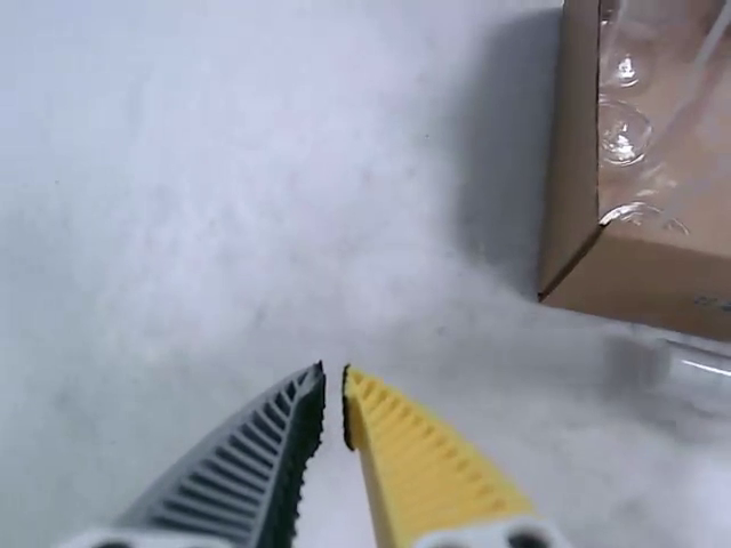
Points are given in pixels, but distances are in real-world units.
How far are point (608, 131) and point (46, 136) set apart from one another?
0.707ft

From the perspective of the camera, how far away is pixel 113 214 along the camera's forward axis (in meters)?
0.183

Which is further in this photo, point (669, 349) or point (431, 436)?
point (669, 349)

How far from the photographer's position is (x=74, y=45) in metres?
0.209

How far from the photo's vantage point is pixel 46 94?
200 millimetres

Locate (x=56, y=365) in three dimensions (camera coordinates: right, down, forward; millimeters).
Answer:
(-96, 28, 160)

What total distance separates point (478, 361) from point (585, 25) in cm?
12.7

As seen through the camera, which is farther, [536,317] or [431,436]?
[536,317]

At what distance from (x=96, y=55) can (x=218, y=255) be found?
0.103m

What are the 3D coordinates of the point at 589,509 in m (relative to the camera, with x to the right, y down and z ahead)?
(0.067, 0.071, 0.157)

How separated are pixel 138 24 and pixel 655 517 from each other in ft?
0.862

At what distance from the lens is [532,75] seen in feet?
0.725

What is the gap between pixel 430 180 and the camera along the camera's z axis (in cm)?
19.8

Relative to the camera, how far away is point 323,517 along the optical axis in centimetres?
14.9

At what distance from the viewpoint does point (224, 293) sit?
0.175 meters

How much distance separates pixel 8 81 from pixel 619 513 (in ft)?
0.872

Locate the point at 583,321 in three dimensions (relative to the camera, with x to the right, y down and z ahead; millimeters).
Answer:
(75, 16, 180)

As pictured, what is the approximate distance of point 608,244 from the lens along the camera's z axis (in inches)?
5.35

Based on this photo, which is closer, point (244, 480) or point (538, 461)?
point (244, 480)

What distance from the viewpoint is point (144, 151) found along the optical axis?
193mm

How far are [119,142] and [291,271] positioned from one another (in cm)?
8.3
